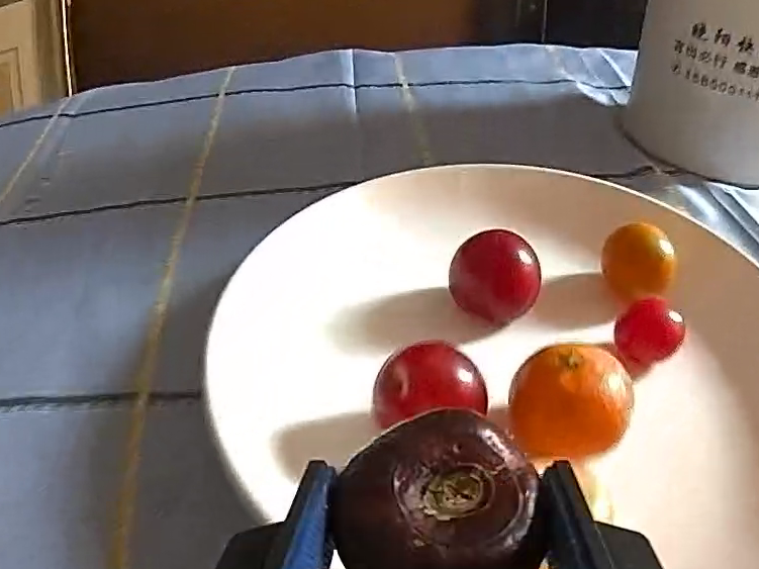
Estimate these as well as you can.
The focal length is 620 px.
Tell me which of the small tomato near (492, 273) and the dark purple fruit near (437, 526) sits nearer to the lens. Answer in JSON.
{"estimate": "dark purple fruit"}
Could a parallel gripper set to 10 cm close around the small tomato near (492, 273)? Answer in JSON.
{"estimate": true}
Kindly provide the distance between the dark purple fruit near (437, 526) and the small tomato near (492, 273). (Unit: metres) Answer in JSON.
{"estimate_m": 0.169}
